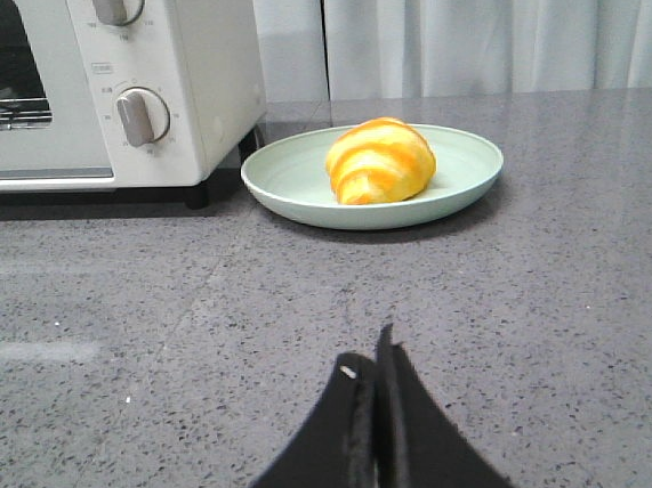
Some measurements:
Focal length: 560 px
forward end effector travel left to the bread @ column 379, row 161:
28.8 centimeters
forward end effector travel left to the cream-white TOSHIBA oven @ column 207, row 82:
31.7 centimeters
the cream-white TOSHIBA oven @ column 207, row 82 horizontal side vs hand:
Left
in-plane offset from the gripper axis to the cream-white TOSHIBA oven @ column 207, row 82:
11.5 centimeters left and 3.5 centimeters up
